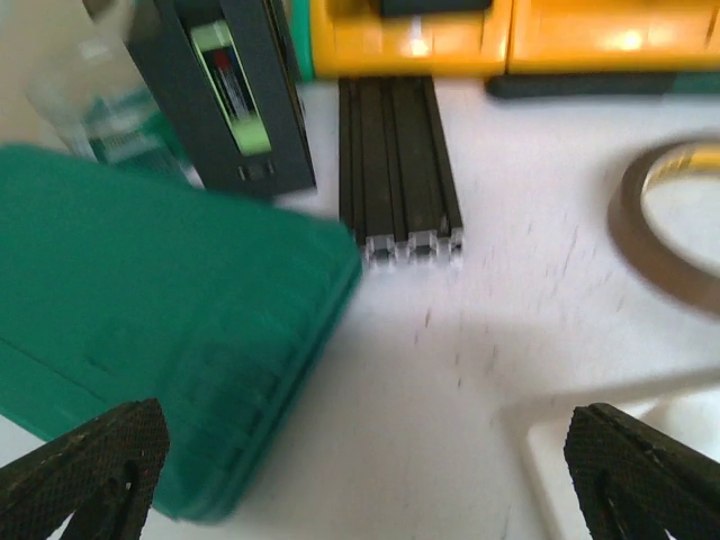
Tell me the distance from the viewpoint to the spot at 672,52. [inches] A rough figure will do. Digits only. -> 9
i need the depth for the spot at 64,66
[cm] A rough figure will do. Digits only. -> 26
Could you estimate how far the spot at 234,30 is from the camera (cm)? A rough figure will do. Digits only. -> 18
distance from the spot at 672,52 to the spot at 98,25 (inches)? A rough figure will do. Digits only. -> 17
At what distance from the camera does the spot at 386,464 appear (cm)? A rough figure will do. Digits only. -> 17
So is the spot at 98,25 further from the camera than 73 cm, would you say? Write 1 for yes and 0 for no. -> 0
